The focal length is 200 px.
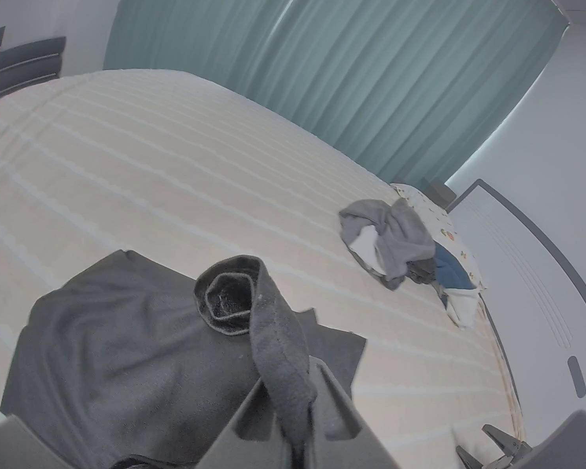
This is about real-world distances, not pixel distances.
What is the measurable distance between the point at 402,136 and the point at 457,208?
65.2 centimetres

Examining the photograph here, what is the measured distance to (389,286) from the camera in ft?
1.314

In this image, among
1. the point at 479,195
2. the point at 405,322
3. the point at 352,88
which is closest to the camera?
the point at 405,322

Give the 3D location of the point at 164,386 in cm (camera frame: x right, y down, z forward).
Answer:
(-9.9, 11.2, 11.3)

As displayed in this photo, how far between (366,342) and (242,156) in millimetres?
478

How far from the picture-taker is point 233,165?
436 mm

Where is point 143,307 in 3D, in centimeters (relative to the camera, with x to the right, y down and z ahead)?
(-14.2, 6.6, 15.9)

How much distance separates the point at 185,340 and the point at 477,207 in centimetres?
150.1

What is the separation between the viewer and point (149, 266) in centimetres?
19.5

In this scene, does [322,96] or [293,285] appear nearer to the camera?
[293,285]

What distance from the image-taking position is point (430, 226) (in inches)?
31.73

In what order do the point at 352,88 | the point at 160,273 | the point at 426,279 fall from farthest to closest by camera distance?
the point at 352,88 → the point at 426,279 → the point at 160,273

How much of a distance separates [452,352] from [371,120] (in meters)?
1.470

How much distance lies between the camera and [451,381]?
11.59 inches

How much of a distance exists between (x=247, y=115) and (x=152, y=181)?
0.669 m

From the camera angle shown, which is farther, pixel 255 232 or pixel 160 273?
pixel 255 232

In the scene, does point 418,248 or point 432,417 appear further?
point 418,248

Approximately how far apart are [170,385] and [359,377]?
8.99 inches

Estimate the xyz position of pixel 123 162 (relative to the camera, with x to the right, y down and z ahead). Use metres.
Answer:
(-0.289, -0.130, 0.282)

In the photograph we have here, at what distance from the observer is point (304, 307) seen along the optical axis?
0.269 m

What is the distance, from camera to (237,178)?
0.410m

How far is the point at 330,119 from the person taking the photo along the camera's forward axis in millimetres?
1373

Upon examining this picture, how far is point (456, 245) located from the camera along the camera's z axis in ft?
2.420
